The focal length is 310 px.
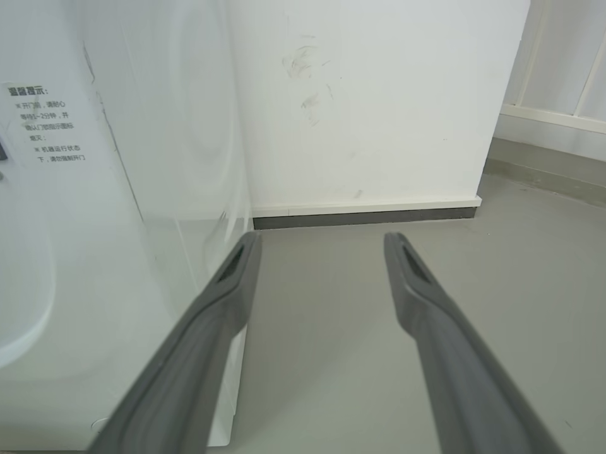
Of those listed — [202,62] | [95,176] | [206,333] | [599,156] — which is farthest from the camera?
[599,156]

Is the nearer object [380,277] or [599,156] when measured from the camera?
[380,277]

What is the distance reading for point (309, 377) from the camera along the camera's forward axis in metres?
0.569

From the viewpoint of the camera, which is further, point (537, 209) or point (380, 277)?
point (537, 209)

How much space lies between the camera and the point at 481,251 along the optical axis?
2.770 feet

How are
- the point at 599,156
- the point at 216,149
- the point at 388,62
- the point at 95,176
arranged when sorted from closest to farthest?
the point at 95,176 < the point at 216,149 < the point at 388,62 < the point at 599,156

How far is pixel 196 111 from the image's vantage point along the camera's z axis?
1.256 feet

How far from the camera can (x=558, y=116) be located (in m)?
1.157

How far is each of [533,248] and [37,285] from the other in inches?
41.30

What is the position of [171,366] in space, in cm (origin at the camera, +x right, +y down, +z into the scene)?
(-2.7, 2.9, 6.5)

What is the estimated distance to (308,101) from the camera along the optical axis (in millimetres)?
785

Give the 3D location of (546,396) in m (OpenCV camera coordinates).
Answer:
(0.421, 0.294, 0.505)

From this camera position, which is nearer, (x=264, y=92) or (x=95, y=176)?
(x=95, y=176)

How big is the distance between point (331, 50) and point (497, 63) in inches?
16.32

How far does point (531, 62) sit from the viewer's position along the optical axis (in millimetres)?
1135

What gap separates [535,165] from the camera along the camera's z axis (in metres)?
1.179

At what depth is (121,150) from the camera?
8.21 inches

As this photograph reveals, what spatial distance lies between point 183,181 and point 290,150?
0.562m

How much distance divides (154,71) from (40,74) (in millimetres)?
103

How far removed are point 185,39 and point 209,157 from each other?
143 mm

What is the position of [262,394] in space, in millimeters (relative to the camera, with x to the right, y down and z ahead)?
(-71, 294, 549)

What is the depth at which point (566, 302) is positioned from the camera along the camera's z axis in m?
0.674

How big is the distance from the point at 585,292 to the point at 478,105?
0.534m
